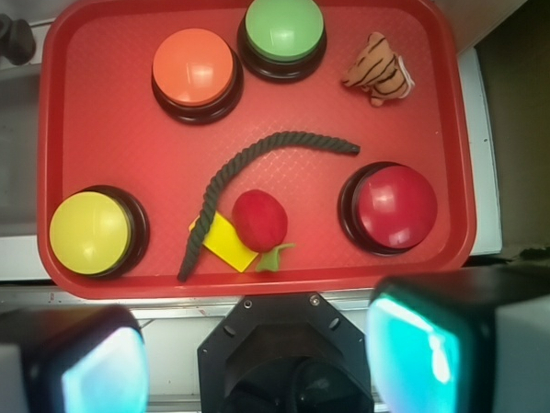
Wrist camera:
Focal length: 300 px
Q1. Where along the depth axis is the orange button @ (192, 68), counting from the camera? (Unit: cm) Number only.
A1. 25.7

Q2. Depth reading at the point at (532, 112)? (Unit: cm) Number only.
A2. 26.9

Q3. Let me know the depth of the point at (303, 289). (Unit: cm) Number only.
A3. 26.9

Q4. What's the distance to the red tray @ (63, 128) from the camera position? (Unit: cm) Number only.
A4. 27.8

